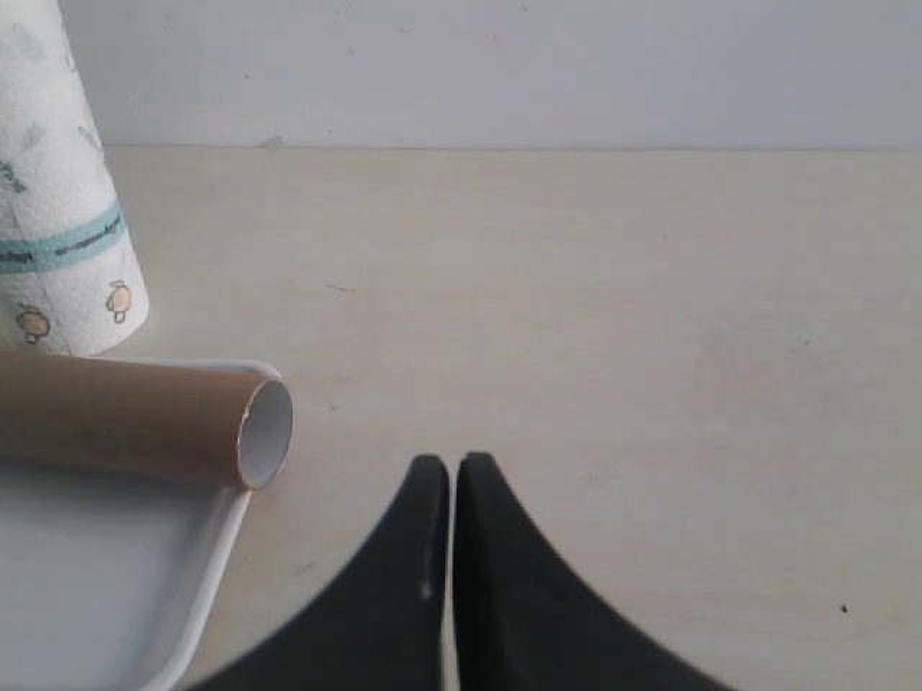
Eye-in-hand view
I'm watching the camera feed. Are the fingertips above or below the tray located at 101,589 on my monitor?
above
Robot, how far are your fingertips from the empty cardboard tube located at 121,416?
23.6 cm
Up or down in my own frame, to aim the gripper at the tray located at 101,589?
down
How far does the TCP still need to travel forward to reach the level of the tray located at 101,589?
14.0 cm
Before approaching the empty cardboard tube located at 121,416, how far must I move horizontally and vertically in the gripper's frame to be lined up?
14.2 cm to the left, 7.5 cm down
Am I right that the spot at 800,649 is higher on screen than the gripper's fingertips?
no
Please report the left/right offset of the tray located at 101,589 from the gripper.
14.6 cm to the left
